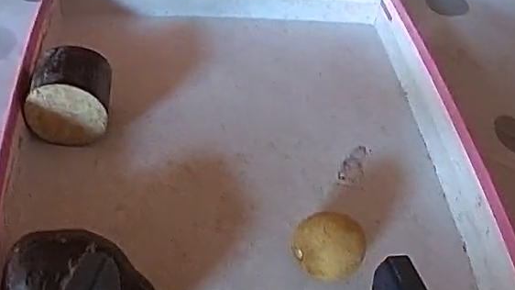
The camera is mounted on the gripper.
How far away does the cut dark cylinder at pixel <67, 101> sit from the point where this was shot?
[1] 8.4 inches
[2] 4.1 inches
[1] 8.4 inches
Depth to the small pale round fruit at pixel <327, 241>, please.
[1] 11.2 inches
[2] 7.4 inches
[2] 7.4 inches
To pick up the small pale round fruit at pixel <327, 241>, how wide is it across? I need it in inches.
1.0 inches
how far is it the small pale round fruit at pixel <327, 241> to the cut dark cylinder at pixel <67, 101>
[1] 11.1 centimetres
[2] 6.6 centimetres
[1] 11.1 centimetres
